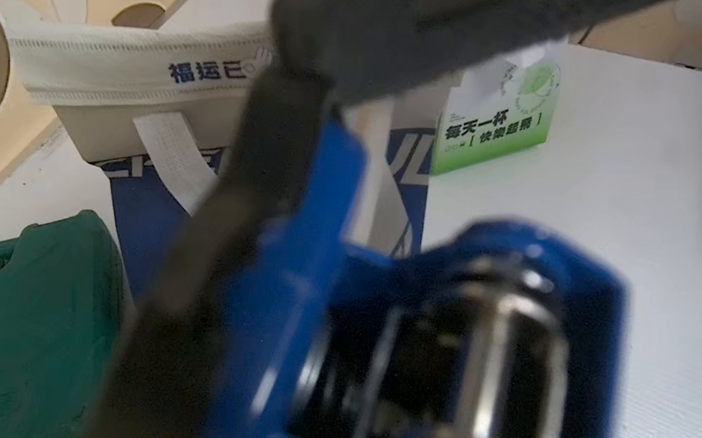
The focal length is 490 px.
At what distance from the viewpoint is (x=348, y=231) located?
0.247 ft

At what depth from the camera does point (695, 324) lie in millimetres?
417

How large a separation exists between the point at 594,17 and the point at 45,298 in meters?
0.377

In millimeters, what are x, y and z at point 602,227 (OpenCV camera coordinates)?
(216, 10, 470)

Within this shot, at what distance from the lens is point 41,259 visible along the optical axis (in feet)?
1.178

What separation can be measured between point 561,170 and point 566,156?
0.063 ft

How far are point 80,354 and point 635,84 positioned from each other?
23.70 inches

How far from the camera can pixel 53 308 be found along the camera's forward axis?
0.334m

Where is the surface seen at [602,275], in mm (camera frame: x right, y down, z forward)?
(37, 8, 79)

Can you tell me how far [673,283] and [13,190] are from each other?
0.619 metres

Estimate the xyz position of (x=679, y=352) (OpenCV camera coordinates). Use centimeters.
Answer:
(24.1, 9.6, 40.2)

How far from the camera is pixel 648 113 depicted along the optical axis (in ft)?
1.845

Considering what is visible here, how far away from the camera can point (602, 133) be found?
54.3cm

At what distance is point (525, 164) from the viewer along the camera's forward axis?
0.515m

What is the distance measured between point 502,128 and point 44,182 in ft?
1.519

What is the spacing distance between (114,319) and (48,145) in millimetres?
273

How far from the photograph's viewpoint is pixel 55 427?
284mm

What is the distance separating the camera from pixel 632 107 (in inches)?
22.29
